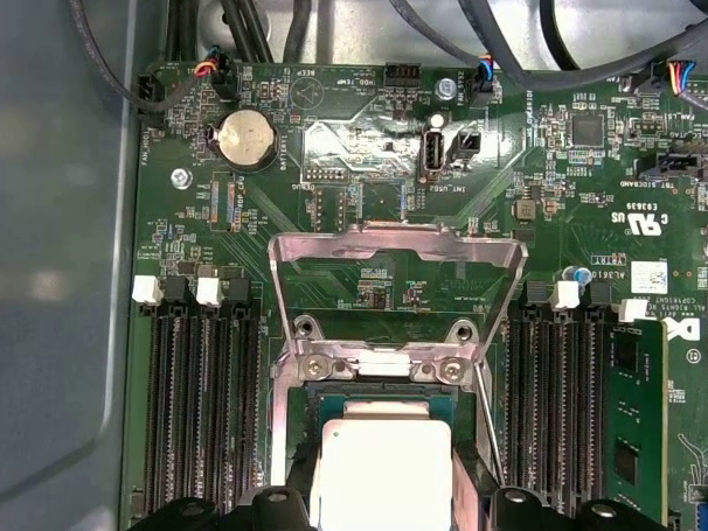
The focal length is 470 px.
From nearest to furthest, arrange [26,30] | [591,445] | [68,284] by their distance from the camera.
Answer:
[26,30] → [68,284] → [591,445]

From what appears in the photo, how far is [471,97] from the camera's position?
0.535 ft

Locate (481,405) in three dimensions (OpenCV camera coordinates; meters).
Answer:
(0.044, 0.049, 0.160)

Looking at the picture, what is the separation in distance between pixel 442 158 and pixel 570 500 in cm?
12.4

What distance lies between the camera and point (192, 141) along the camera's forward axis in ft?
0.55

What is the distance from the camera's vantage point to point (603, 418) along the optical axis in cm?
15.6

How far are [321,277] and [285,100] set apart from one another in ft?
0.21

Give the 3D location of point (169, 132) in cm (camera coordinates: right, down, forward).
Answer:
(-6.7, -4.8, 16.8)

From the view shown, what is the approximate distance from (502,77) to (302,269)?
10.1cm

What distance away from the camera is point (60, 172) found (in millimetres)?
129

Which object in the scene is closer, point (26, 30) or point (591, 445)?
point (26, 30)

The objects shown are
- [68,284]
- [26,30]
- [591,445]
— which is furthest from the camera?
[591,445]

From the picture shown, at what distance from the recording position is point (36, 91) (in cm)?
11.8

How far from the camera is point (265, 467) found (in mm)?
160

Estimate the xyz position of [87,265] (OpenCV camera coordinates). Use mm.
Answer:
(-82, 0, 143)

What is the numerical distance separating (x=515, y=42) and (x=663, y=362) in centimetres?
13.0

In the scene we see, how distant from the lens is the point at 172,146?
0.17 m

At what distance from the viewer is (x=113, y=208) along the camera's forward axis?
157mm

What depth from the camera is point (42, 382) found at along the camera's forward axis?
0.12 m

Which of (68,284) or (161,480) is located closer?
(68,284)

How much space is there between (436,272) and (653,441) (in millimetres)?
82

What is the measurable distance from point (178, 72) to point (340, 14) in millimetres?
68
